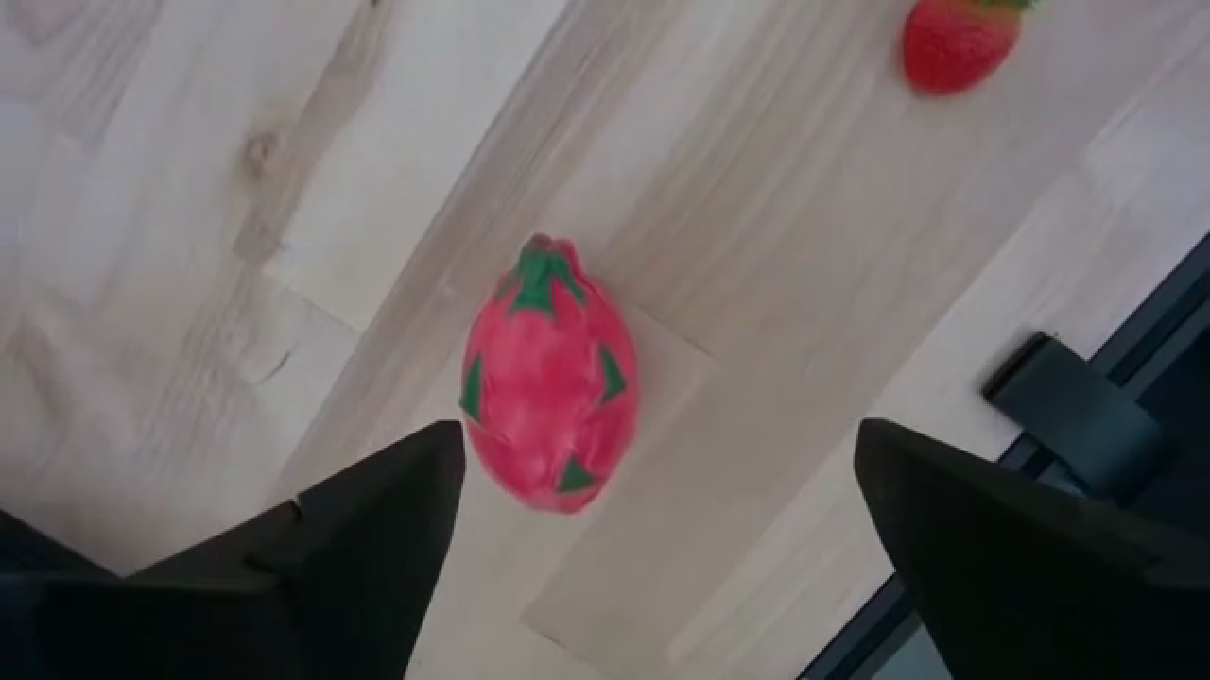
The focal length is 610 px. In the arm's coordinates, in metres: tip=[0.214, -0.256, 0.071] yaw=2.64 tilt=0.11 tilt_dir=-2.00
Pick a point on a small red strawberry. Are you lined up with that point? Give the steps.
Small red strawberry: at (959, 31)
Going straight down, the gripper lands at: (646, 344)
Gap right in the image ≈ 0.077 m
Gap up in the image ≈ 0.084 m
Image right, in the arm's axes = (cos(yaw), sin(yaw)) = (cos(2.64), sin(2.64)) = (-0.877, 0.481)
Image up, in the arm's axes = (-sin(yaw), cos(yaw)) = (-0.481, -0.877)
Move = gap right * image right + gap up * image up = 0.077 * (-0.877, 0.481) + 0.084 * (-0.481, -0.877) = (-0.108, -0.037) m
Target = tip + move = (0.214, -0.256) + (-0.108, -0.037) = (0.106, -0.293) m
Distance to move = sqrt((-0.108)^2 + (-0.037)^2) = 0.114 m
Lined up (within 0.02 m)? 0.114 >= 0.02, so no
